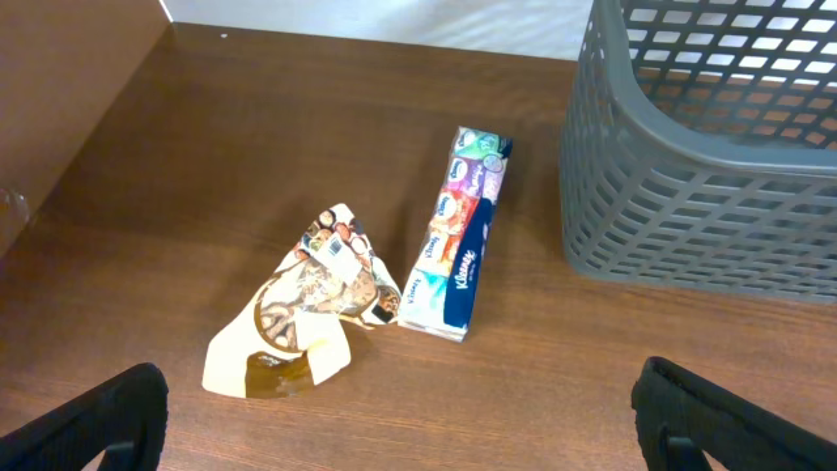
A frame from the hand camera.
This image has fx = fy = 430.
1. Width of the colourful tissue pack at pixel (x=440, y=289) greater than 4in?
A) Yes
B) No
B)
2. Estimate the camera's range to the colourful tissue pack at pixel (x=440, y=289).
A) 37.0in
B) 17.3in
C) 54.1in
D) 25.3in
B)
